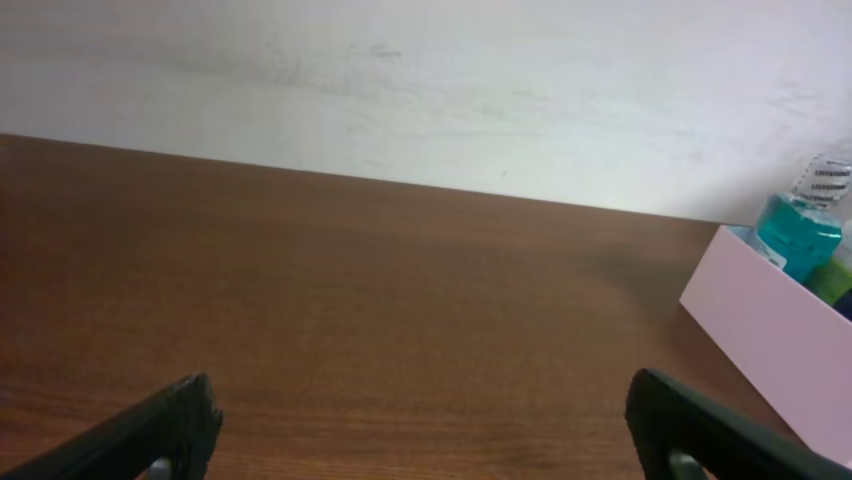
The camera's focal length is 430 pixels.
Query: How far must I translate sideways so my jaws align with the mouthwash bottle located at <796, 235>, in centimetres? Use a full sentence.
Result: The off-center distance of the mouthwash bottle located at <796, 235> from the gripper centerline is 29.9 cm right.
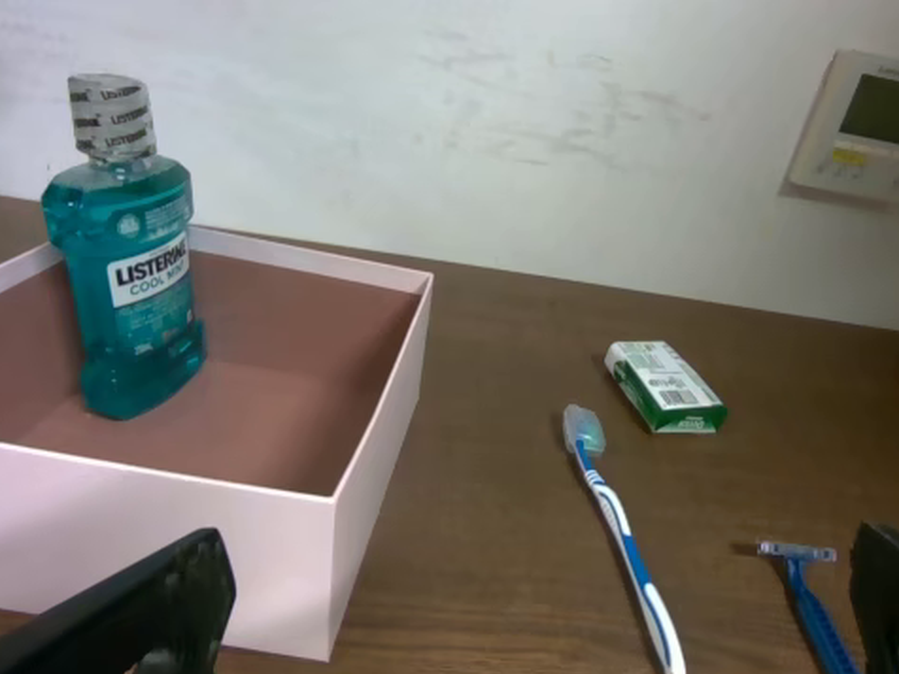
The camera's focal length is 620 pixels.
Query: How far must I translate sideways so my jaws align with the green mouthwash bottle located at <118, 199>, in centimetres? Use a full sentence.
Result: The off-center distance of the green mouthwash bottle located at <118, 199> from the gripper centerline is 19.2 cm left.
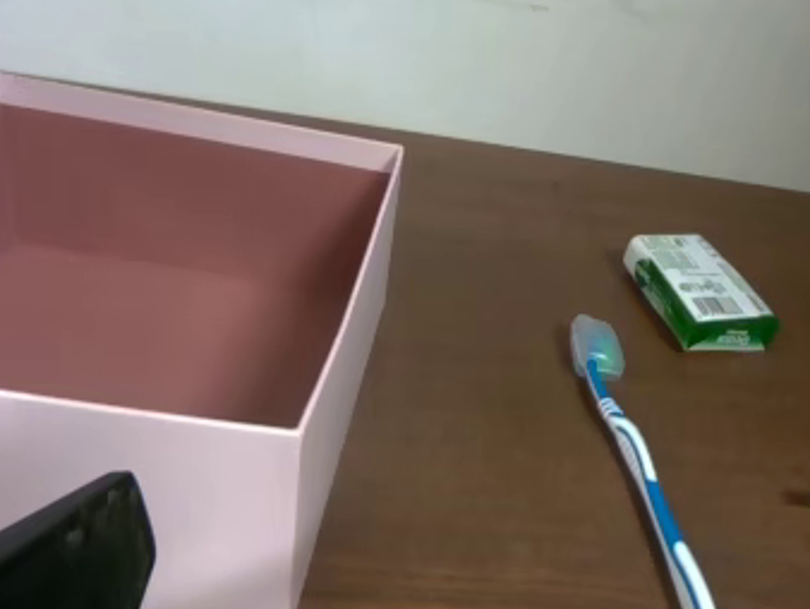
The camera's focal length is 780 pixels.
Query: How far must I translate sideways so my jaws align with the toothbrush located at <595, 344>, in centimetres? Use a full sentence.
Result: The off-center distance of the toothbrush located at <595, 344> from the gripper centerline is 3.5 cm right.
